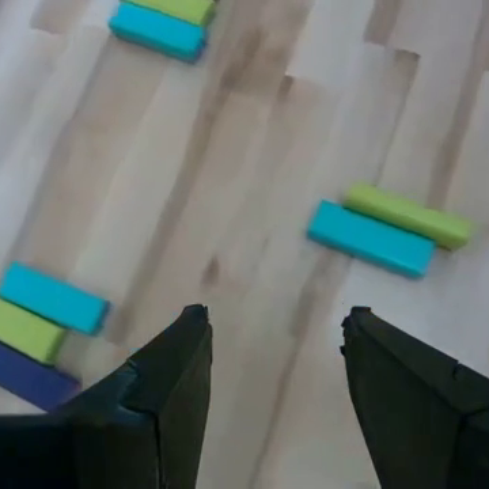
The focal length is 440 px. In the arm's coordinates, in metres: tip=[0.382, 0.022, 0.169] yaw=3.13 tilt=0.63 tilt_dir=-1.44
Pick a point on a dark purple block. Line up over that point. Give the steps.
Dark purple block: at (40, 385)
Spot straight below the gripper: (285, 354)
Offset right in the picture ≈ -0.156 m
Offset up in the picture ≈ -0.019 m
Picture right, in the arm's axes = (cos(yaw), sin(yaw)) = (cos(3.13), sin(3.13)) = (-1.000, 0.012)
Picture up, in the arm's axes = (-sin(yaw), cos(yaw)) = (-0.012, -1.000)
Move = offset right × picture right + offset up × picture up = -0.156 × (-1.000, 0.012) + (-0.019) × (-0.012, -1.000) = (0.156, 0.017) m
Goal = tip + move = (0.382, 0.022) + (0.156, 0.017) = (0.538, 0.039) m
Distance to move = √(0.156² + 0.017²) = 0.157 m
Already lined up (within 0.02 m)? 0.157 ≥ 0.02, so no
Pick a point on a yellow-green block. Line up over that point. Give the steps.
Yellow-green block: at (0, 319)
Spot straight below the gripper: (285, 354)
Offset right in the picture ≈ -0.187 m
Offset up in the picture ≈ 0.022 m
Picture right, in the arm's axes = (cos(yaw), sin(yaw)) = (cos(3.13), sin(3.13)) = (-1.000, 0.012)
Picture up, in the arm's axes = (-sin(yaw), cos(yaw)) = (-0.012, -1.000)
Move = offset right × picture right + offset up × picture up = -0.187 × (-1.000, 0.012) + 0.022 × (-0.012, -1.000) = (0.187, -0.024) m
Goal = tip + move = (0.382, 0.022) + (0.187, -0.024) = (0.569, -0.002) m
Distance to move = √(0.187² + (-0.024)²) = 0.189 m
Already lined up (within 0.02 m)? 0.189 ≥ 0.02, so no
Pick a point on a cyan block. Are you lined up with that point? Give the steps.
Cyan block: at (143, 26)
Spot straight below the gripper: (285, 354)
Offset right in the picture ≈ -0.100 m
Offset up in the picture ≈ 0.240 m
Picture right, in the arm's axes = (cos(yaw), sin(yaw)) = (cos(3.13), sin(3.13)) = (-1.000, 0.012)
Picture up, in the arm's axes = (-sin(yaw), cos(yaw)) = (-0.012, -1.000)
Move = offset right × picture right + offset up × picture up = -0.100 × (-1.000, 0.012) + 0.240 × (-0.012, -1.000) = (0.097, -0.241) m
Goal = tip + move = (0.382, 0.022) + (0.097, -0.241) = (0.479, -0.219) m
Distance to move = √(0.097² + (-0.241)²) = 0.260 m
Lined up (within 0.02 m)? 0.260 ≥ 0.02, so no
